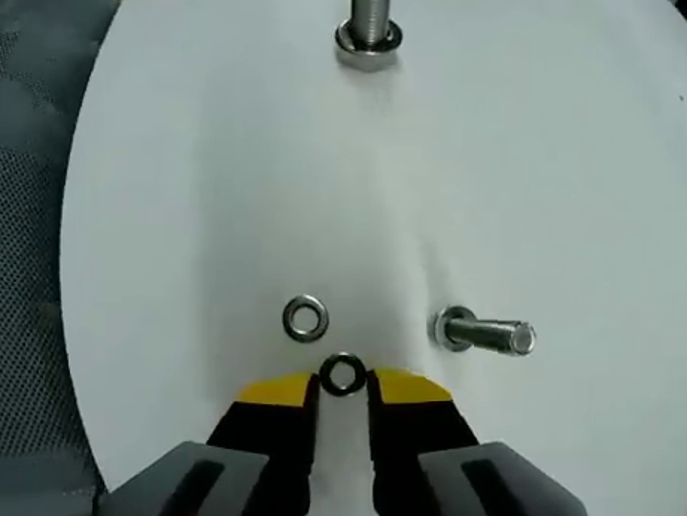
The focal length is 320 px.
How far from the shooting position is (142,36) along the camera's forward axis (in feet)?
0.545

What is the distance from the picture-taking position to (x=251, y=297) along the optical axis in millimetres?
133

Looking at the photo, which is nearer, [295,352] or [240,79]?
[295,352]

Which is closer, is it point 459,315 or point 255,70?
point 459,315

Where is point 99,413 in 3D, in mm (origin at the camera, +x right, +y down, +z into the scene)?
(-135, 92, 122)

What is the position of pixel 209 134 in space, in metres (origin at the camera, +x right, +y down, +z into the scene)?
(-0.071, -0.064, 0.147)

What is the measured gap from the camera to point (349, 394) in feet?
0.415

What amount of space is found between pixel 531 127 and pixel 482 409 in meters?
0.153

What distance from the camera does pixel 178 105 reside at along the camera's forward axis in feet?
0.497

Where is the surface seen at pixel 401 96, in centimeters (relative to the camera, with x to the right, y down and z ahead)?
(3.2, -8.5, 15.1)

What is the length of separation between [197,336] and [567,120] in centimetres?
24.3

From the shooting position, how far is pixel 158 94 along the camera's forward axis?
0.153 metres

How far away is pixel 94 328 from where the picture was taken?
130mm

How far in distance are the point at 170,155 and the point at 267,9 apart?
12.7 centimetres

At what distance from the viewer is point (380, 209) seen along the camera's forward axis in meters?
0.140

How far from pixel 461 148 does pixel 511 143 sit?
0.033 meters

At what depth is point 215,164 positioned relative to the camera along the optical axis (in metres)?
0.144

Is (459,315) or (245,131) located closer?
(459,315)

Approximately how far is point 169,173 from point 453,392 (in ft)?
0.577

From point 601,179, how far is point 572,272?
0.068m

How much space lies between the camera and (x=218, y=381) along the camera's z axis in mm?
127
